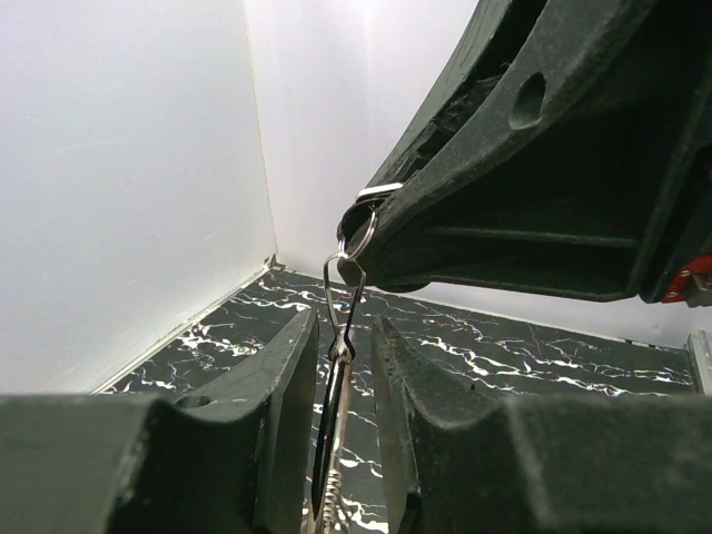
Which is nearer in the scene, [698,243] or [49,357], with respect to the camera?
[698,243]

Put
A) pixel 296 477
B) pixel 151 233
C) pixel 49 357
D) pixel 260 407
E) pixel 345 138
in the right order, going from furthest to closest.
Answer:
1. pixel 345 138
2. pixel 151 233
3. pixel 49 357
4. pixel 296 477
5. pixel 260 407

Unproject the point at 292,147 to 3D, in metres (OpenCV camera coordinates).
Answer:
(-0.104, -0.228, 0.813)

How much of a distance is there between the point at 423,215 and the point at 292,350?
0.047 meters

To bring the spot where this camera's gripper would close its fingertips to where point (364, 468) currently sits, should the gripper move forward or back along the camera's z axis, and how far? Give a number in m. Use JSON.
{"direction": "forward", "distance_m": 0.317}

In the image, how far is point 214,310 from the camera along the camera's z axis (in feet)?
2.520

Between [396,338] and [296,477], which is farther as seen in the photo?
[396,338]

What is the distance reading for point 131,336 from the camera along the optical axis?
67.2 centimetres

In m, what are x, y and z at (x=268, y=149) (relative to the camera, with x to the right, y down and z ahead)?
(-0.154, -0.233, 0.846)

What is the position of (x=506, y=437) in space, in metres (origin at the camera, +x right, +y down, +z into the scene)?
(0.013, 0.014, 0.036)

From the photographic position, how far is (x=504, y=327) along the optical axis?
0.669 meters

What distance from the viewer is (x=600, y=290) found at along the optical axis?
10.7cm

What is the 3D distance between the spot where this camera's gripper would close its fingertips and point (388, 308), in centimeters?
59.6

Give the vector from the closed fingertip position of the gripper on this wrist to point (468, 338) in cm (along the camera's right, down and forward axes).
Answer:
(18.3, 8.4, 50.3)

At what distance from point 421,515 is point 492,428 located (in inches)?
1.49

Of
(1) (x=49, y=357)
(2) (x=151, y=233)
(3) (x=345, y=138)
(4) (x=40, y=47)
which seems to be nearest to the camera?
(4) (x=40, y=47)

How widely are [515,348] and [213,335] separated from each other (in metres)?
0.466

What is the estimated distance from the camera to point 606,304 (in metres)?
0.657

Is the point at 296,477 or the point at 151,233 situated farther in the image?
the point at 151,233

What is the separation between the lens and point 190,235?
750 mm

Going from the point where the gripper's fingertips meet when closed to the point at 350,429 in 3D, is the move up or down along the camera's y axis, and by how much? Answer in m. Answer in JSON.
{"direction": "down", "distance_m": 0.170}

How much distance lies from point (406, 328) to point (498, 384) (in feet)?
0.558

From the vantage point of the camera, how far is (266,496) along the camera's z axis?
0.064 meters

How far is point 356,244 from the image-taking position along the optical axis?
0.127 m

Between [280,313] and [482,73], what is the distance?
2.226 ft

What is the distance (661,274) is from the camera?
0.310 feet

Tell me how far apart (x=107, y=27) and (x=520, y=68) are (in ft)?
2.137
